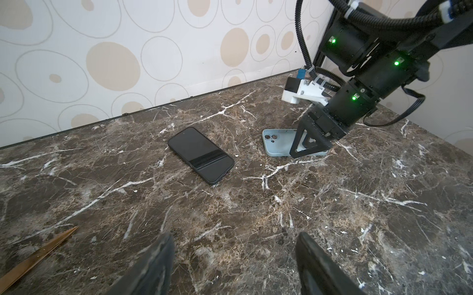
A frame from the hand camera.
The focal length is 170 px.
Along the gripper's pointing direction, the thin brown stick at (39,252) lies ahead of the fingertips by 89 mm.
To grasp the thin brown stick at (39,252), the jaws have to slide left.
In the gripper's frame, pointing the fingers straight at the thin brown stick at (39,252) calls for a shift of 275 mm left and 143 mm down.
